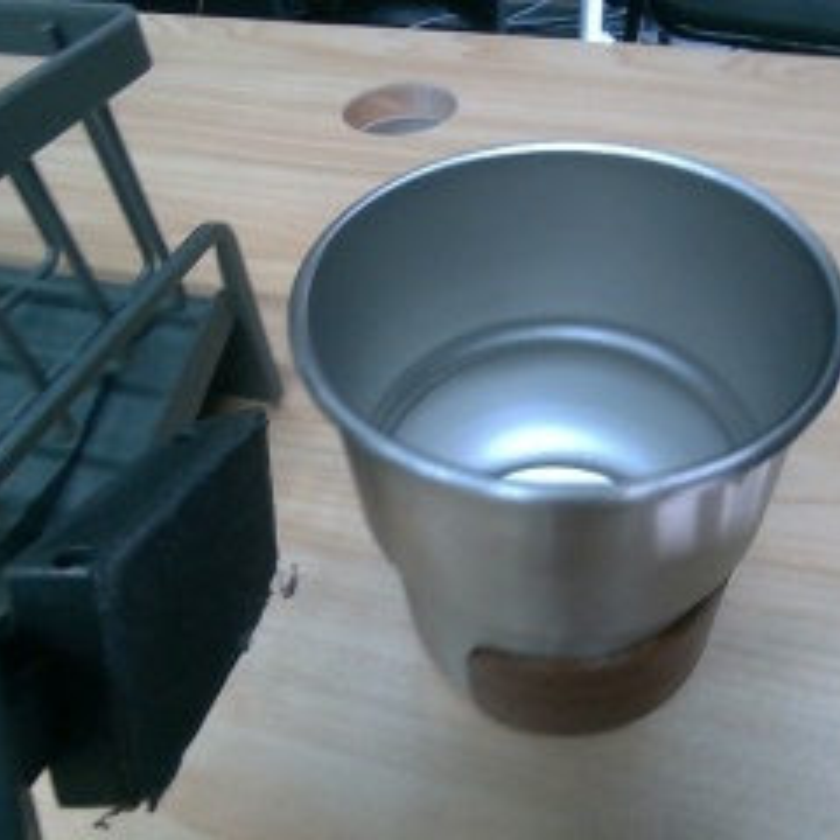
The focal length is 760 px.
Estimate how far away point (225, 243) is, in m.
0.164
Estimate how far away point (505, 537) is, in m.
0.091
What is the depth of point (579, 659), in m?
0.125
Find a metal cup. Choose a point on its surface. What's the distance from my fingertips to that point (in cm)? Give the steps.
Where the fingertips would meet: pixel (562, 478), depth ≈ 11.2 cm
Metal cup: pixel (568, 316), depth ≈ 15.4 cm
Ahead = object depth - fingertip depth = 15.4 - 11.2 = 4.2 cm
Right of the fingertips ≈ 0.5 cm
Down from the fingertips ≈ -3.0 cm
Straight-line distance = √(ahead² + right² + down²) = √(4.2² + 0.5² + (-3.0)²) = 5.2 cm
